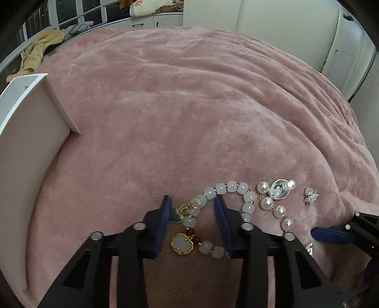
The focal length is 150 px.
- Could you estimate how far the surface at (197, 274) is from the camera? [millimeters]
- 84 millimeters
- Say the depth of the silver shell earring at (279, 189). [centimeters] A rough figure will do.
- 11 centimeters
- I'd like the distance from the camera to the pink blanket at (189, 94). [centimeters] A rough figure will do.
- 17 centimeters
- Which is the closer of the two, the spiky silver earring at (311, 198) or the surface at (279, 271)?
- The surface at (279, 271)
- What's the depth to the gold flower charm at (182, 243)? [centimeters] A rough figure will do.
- 10 centimeters
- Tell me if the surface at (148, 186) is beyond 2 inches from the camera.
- Yes
